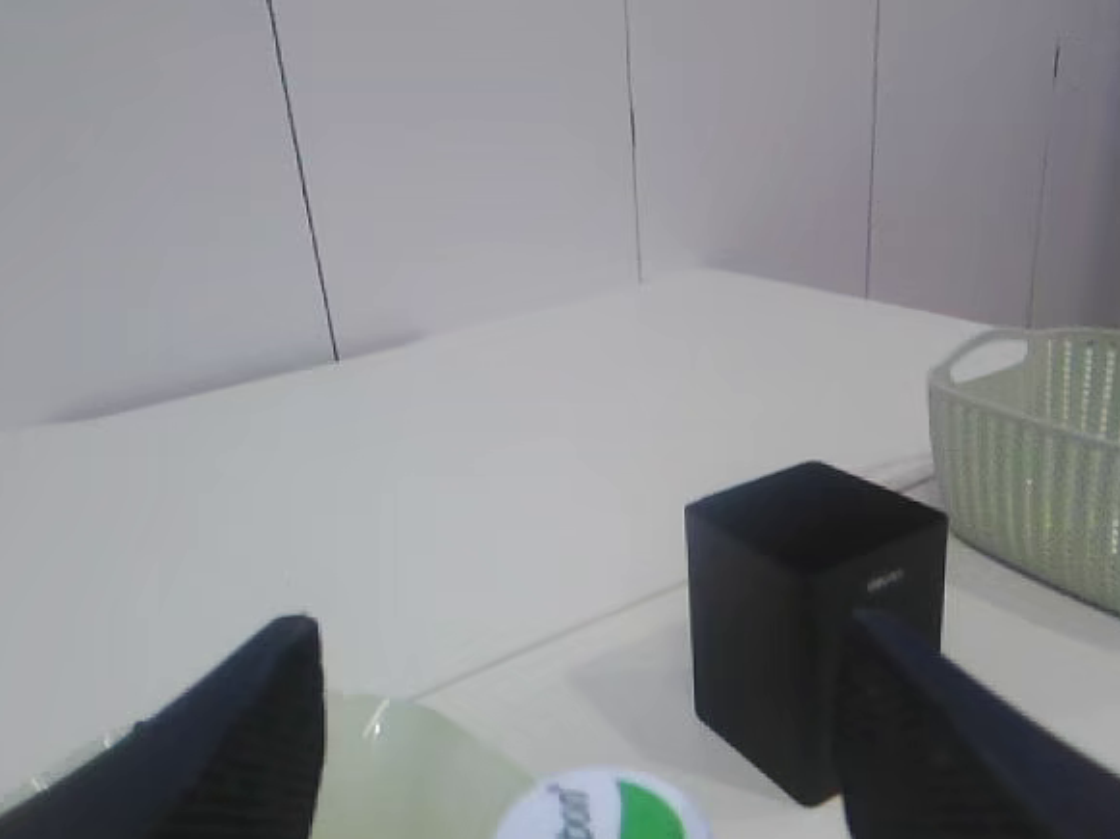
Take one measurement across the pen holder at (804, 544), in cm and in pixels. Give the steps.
Physical span ≈ 13.7 cm
Edges: (816, 463), (816, 803)
Apparent span = 803 - 463 = 340 px
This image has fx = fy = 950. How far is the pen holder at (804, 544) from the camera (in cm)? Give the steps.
Distance from the camera = focal length × physical span / apparent span = 950 × 13.7 / 340 = 38.3 cm
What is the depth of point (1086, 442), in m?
0.435
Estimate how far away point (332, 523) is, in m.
0.636
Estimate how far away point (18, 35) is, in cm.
79.1
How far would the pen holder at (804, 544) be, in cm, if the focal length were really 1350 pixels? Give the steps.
Distance from the camera = focal length × physical span / apparent span = 1350 × 13.7 / 340 = 54.4 cm
